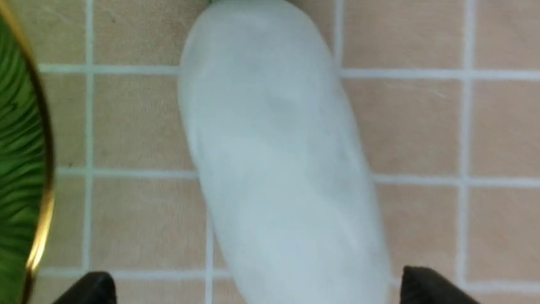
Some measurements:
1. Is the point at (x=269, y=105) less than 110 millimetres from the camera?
nope
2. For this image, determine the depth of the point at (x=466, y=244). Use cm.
23.7 centimetres
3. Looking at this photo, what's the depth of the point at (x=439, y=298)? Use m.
0.100 metres
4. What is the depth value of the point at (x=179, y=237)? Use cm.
23.4 centimetres
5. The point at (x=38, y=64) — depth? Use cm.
23.0 centimetres
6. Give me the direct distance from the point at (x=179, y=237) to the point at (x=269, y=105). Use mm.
81 millimetres
